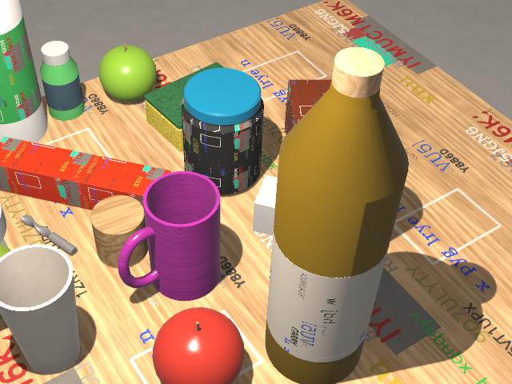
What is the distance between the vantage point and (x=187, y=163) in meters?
0.774

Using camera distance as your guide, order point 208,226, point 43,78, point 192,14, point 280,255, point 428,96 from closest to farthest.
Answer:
point 280,255 → point 208,226 → point 43,78 → point 428,96 → point 192,14

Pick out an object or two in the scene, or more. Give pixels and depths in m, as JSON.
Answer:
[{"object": "cup", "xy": [47, 321], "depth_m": 0.563}, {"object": "box", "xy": [70, 174], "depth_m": 0.742}]

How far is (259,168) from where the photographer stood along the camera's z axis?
79.2 centimetres

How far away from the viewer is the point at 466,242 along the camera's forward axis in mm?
750

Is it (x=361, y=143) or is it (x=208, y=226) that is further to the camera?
(x=208, y=226)

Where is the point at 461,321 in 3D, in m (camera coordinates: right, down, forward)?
(0.193, 0.122, 0.681)

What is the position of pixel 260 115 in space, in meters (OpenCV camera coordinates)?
(0.004, -0.077, 0.733)

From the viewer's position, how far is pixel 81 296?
68.7cm

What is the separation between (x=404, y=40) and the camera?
248.0 cm

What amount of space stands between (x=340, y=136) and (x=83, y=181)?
1.204ft

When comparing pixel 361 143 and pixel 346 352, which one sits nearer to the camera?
pixel 361 143

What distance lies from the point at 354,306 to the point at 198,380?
0.448 feet

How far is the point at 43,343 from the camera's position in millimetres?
586

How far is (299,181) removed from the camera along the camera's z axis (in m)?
0.470

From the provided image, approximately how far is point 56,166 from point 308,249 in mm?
352

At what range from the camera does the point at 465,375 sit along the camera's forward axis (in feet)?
2.104

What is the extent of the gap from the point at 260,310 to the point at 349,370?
0.338 ft
